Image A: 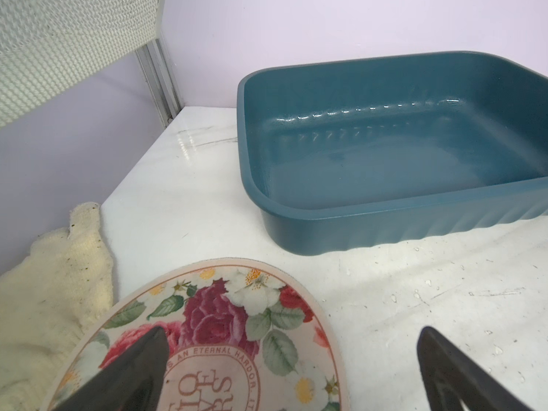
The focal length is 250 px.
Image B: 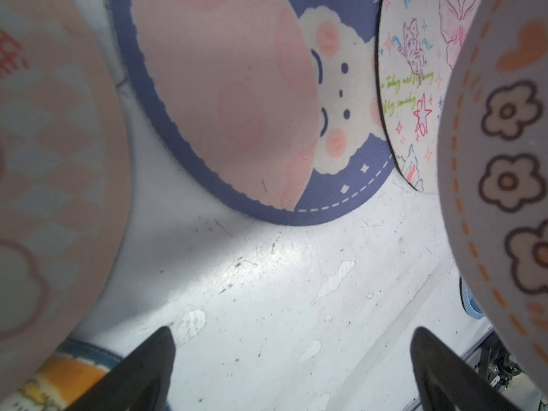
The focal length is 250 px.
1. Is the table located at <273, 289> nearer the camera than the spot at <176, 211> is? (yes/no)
No
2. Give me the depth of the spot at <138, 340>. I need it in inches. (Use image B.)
4.4 inches
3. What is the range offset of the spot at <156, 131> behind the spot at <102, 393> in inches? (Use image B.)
1.2 inches
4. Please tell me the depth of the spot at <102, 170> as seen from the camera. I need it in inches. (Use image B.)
3.7 inches
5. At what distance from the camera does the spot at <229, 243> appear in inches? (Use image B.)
4.8 inches
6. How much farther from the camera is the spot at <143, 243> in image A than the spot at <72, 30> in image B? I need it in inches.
6.3 inches
